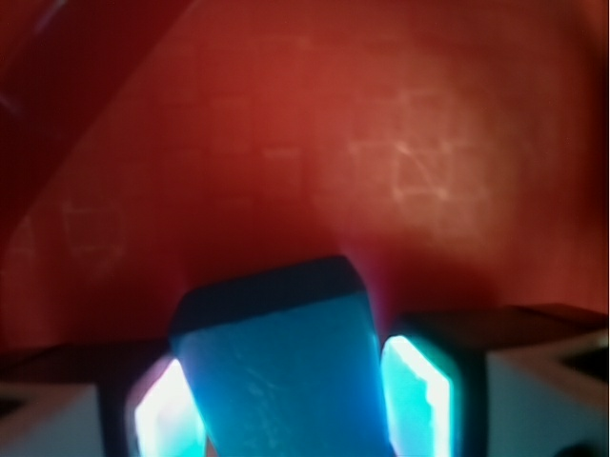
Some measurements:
> How far does the point at column 445, row 278 lie from the point of view of this shot (cm)? Number only.
7.5
> how far is the point at column 505, row 78 from the point at column 260, row 273 in real life
[cm] Number only.
6.9
> How much distance lies between the point at column 143, row 121 and the point at column 168, row 165, point to point (cm)? Number only.
1.0
> Along the viewing direction, how far away is the point at column 168, row 165 (cm)? Number only.
6.4
> I want to know how far the point at column 505, row 78 is from the camera. [cm] Number only.
6.5
